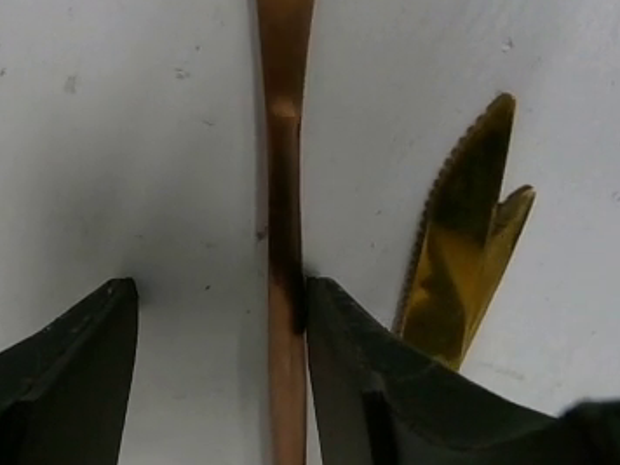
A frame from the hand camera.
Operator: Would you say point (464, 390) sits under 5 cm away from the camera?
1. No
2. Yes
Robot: 1. No
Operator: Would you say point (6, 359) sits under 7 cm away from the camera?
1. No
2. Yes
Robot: 1. No
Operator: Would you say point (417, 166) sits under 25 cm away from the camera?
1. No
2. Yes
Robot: 2. Yes
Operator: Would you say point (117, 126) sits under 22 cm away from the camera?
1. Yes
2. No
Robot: 1. Yes
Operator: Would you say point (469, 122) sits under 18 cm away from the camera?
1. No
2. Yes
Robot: 2. Yes
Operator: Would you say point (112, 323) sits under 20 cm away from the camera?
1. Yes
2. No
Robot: 1. Yes
